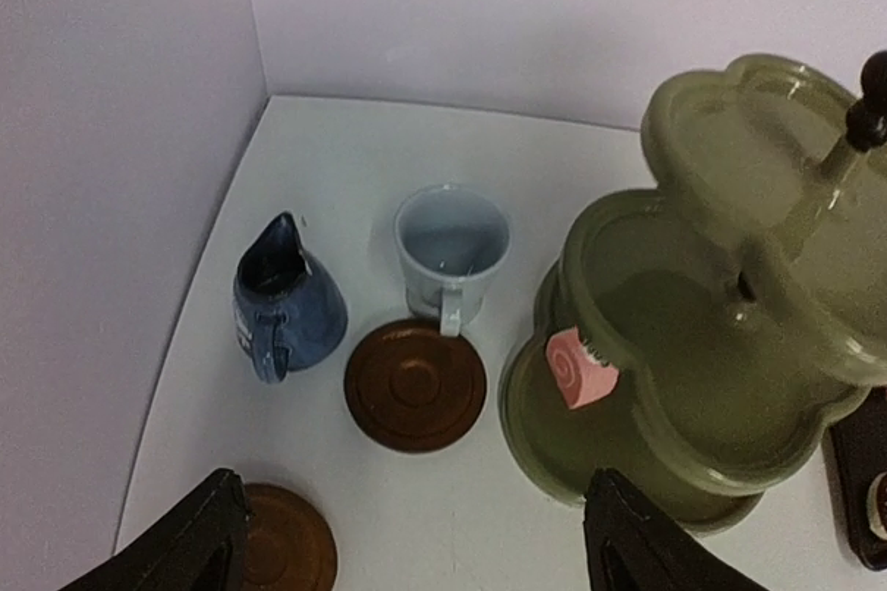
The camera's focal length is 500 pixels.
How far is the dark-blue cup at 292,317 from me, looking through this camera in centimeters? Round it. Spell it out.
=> Thirty-four centimetres
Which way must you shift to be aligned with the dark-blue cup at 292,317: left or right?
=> Left
